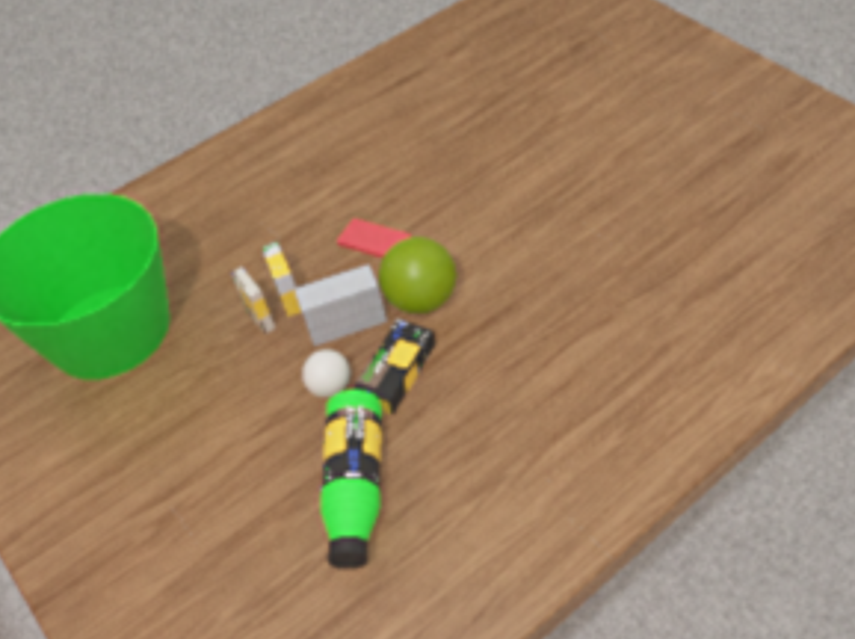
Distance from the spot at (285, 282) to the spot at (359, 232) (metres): 0.115
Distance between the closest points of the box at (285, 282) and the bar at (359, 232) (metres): 0.060
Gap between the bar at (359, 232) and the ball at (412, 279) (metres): 0.030
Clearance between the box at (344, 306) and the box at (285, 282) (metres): 0.018
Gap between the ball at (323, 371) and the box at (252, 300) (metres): 0.071
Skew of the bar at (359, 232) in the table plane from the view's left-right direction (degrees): 27
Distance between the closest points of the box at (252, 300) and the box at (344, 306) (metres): 0.030
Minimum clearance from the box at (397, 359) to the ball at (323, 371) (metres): 0.009
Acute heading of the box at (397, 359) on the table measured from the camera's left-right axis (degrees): 63
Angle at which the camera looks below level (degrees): 50
